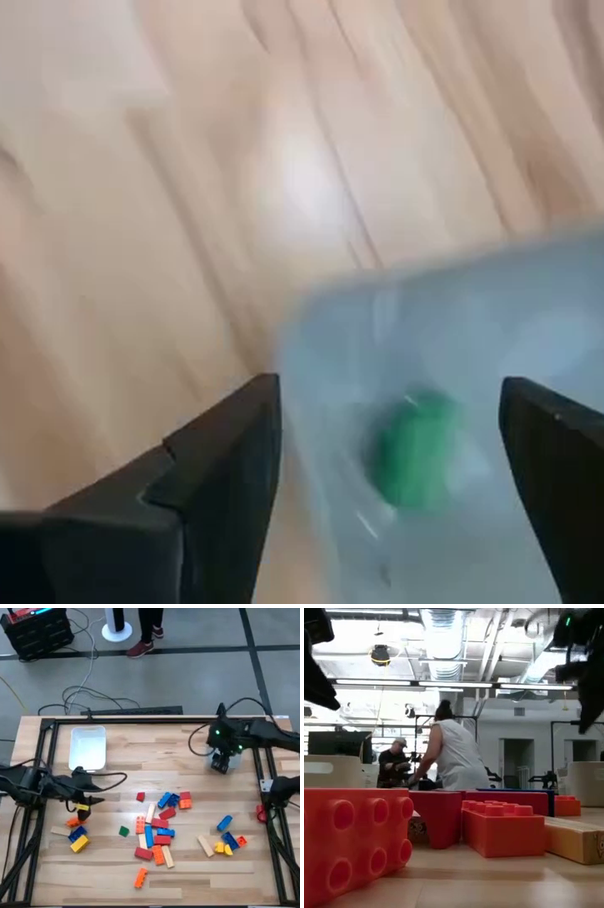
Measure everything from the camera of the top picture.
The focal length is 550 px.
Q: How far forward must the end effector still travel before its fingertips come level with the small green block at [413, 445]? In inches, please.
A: 4 inches
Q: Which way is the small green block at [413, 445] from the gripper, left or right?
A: right
